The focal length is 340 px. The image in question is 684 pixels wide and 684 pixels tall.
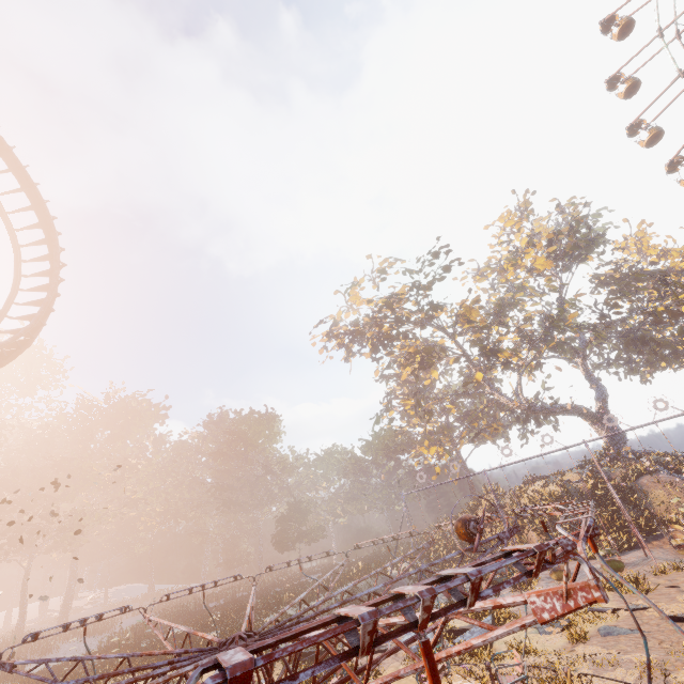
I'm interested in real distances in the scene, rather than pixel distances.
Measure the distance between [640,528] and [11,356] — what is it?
35286 mm

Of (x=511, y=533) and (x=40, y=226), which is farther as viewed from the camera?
(x=40, y=226)

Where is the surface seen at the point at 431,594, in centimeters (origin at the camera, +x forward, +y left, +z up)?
(150, -39, -111)

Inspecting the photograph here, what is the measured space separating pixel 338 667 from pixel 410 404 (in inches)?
1178

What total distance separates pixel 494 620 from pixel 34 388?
67801mm

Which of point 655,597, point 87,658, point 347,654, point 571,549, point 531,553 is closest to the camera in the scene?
point 347,654

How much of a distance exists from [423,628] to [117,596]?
108670 mm

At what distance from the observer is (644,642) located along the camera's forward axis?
4207mm

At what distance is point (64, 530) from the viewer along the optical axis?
43594mm

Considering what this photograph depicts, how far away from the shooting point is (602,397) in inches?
1297

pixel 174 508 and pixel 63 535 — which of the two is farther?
pixel 174 508

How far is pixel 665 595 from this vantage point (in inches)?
505

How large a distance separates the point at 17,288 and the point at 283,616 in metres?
22.6

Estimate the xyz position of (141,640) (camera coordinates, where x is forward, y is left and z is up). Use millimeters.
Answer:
(25766, 15097, -22505)

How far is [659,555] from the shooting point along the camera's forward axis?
18.8 metres

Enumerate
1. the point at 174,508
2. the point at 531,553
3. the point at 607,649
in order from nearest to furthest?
the point at 531,553 < the point at 607,649 < the point at 174,508

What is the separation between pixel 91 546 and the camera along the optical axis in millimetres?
69312

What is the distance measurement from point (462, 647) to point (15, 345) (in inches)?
756

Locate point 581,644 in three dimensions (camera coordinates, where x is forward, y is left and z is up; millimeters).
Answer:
(10727, -7525, -9503)

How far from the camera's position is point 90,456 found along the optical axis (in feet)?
176

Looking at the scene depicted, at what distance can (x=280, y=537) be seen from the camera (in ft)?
146

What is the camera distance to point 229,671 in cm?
112
